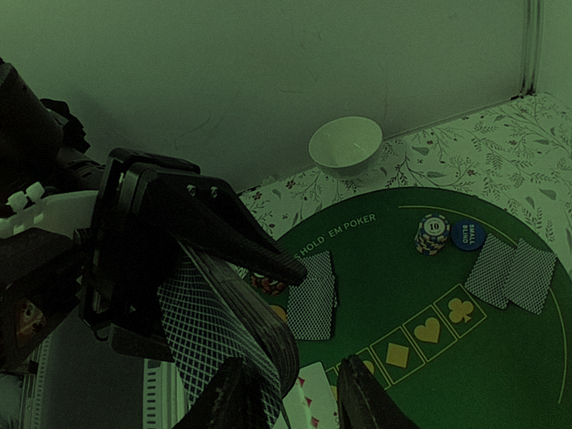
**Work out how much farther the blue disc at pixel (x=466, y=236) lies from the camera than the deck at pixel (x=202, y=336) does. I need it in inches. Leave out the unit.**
9.4

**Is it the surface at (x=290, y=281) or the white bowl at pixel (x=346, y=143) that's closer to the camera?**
surface at (x=290, y=281)

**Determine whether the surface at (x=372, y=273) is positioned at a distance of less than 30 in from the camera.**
yes

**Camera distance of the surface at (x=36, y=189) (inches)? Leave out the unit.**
3.5

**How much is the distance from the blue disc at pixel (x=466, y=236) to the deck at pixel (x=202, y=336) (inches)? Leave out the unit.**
14.2

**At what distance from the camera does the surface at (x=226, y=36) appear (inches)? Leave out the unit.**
16.0

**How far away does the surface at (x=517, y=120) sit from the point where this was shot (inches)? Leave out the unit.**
17.0

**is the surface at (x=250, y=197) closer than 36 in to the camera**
yes

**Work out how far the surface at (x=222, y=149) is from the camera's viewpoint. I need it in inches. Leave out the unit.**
22.1

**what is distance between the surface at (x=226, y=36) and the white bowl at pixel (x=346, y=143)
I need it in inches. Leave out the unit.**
10.2

